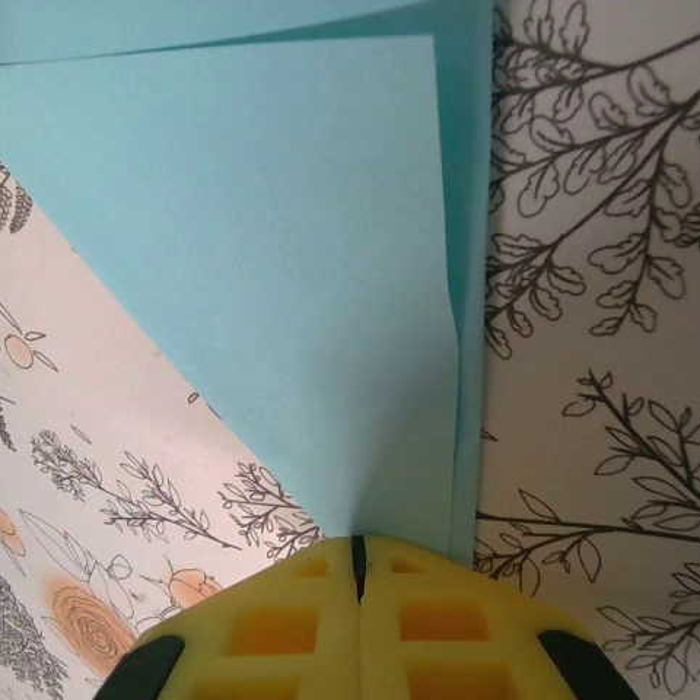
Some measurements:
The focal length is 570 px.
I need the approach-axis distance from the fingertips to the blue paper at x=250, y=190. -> 8 millimeters
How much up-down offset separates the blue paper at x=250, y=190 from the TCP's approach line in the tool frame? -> up by 59 millimeters
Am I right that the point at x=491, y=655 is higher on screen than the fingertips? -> no
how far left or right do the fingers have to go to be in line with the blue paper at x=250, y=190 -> left by 15 millimeters
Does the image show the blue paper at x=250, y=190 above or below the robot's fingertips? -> above
